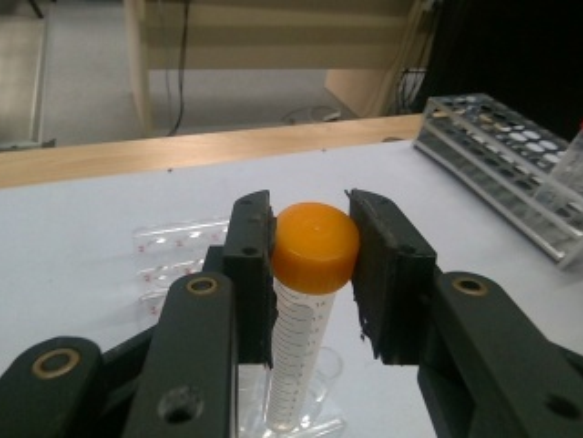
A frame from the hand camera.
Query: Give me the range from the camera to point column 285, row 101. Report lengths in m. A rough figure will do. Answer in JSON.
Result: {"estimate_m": 2.2}
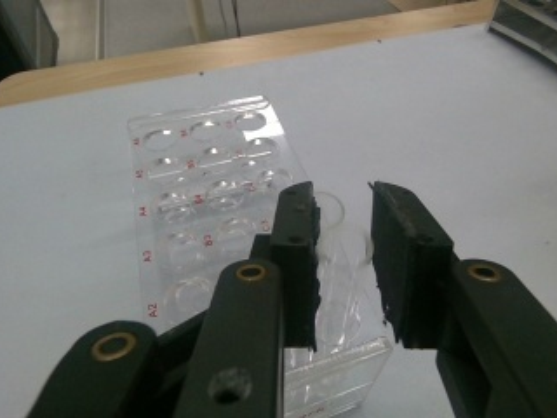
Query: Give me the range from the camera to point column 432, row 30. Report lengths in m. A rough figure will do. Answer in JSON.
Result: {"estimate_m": 0.5}
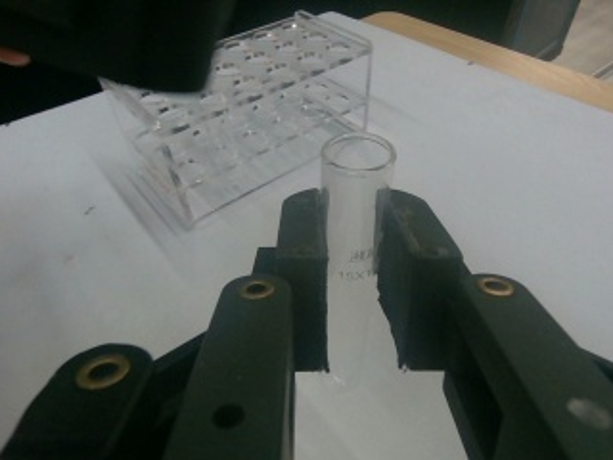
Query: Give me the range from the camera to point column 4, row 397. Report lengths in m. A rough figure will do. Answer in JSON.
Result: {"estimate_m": 0.2}
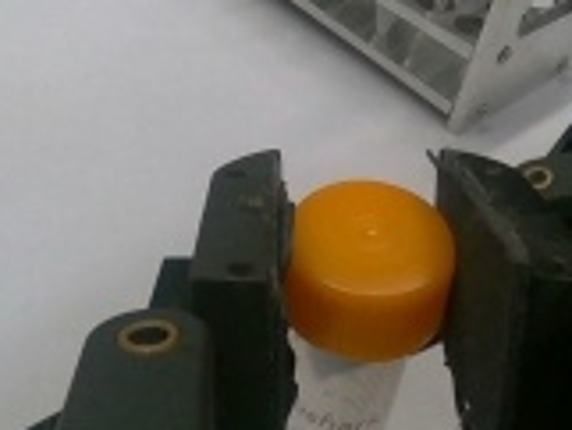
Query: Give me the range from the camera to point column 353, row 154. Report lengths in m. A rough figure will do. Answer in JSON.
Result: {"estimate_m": 0.3}
